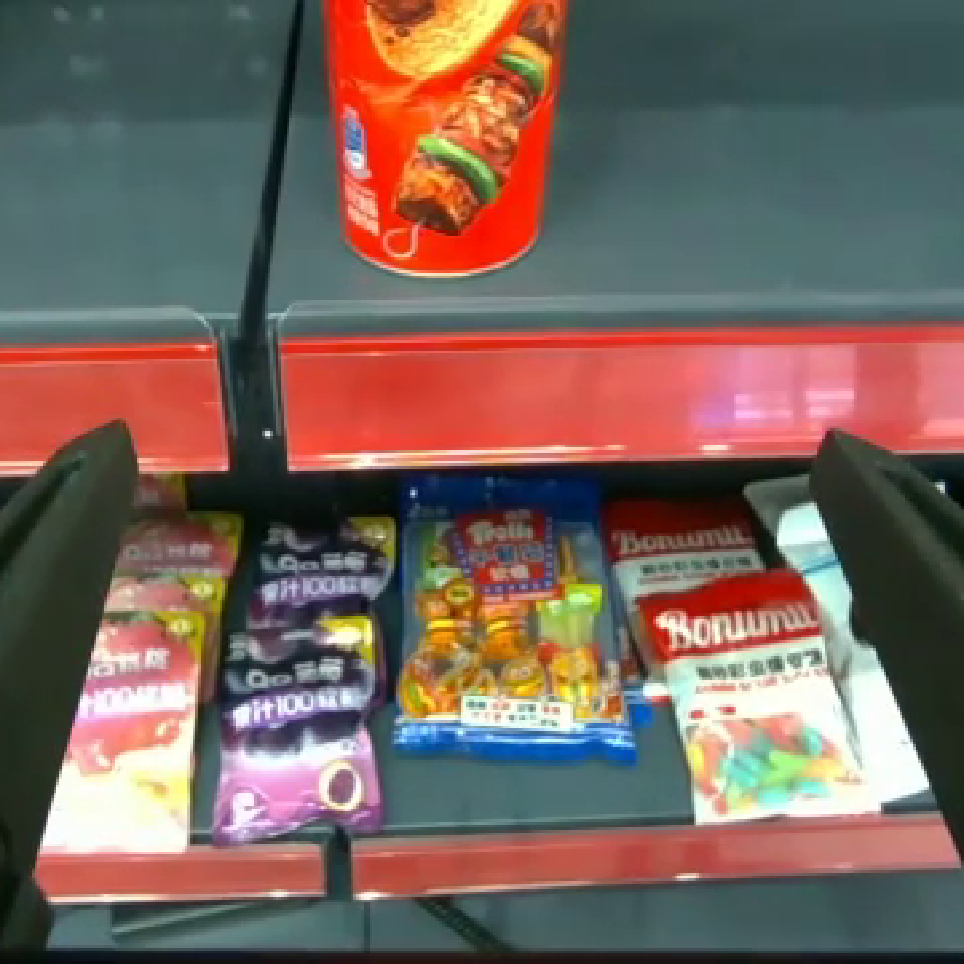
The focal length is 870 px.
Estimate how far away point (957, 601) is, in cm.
9.1
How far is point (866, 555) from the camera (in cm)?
11.1
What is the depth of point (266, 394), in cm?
23.8
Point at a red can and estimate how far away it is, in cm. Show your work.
Pixel: (437, 121)
Edge pixels: (338, 139), (547, 139)
Span in the image = 547 − 338 = 209 px
Physical span ≈ 5.3 cm
Depth = focal length × physical span ÷ span in the image = 870 × 5.3 ÷ 209 = 22.1 cm
